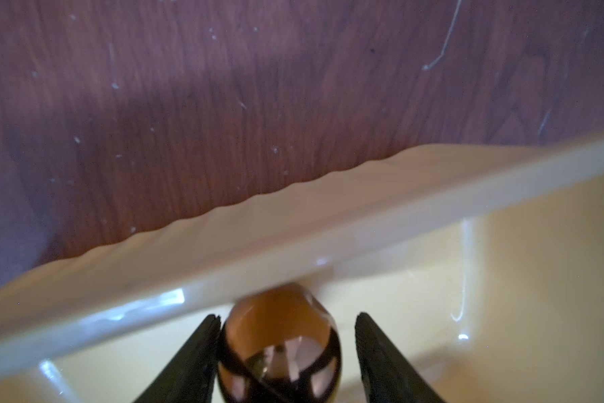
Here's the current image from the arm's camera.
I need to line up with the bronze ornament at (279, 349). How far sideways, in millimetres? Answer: Left 4 mm
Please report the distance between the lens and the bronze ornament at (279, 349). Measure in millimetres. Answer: About 69 mm
